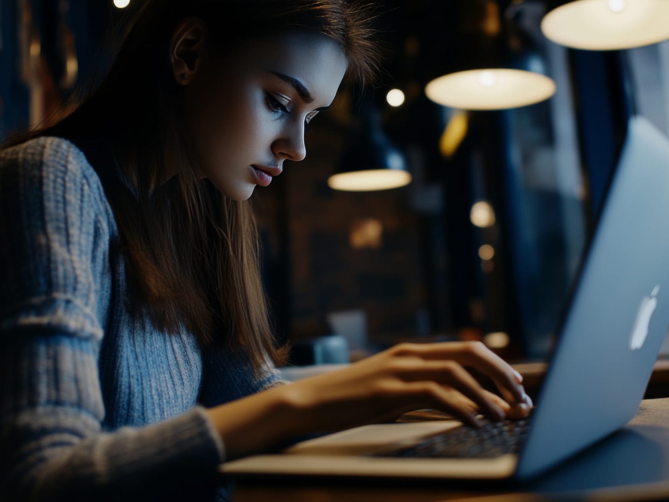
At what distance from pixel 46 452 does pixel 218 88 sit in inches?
26.4

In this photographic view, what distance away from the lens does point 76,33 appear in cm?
405

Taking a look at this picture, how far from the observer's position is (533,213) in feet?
14.3

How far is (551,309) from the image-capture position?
4302 mm

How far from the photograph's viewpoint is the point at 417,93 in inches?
225

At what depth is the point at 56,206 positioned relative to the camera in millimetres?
654

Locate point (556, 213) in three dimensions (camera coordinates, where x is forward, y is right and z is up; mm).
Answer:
(4135, 1548, 258)

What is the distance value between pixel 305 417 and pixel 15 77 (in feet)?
7.84

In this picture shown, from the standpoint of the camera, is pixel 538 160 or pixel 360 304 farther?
pixel 360 304

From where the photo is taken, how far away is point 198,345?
3.35ft

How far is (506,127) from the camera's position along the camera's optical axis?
14.5 ft

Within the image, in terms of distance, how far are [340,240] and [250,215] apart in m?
6.70

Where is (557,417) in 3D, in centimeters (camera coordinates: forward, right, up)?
(45, 17, -13)

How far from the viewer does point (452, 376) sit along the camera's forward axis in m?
0.56

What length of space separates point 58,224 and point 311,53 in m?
0.55

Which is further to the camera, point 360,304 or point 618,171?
point 360,304

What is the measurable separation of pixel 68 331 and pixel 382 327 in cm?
764

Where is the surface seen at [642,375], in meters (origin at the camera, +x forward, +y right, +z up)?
(0.69, 0.36, -0.14)

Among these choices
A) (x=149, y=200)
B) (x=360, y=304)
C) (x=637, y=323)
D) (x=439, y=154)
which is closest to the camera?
(x=637, y=323)

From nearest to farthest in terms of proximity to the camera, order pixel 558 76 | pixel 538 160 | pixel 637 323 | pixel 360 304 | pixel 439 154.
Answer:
pixel 637 323 → pixel 558 76 → pixel 538 160 → pixel 439 154 → pixel 360 304

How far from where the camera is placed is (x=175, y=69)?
40.4 inches

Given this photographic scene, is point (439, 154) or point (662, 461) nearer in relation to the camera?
point (662, 461)

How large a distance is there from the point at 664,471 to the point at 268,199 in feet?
24.6
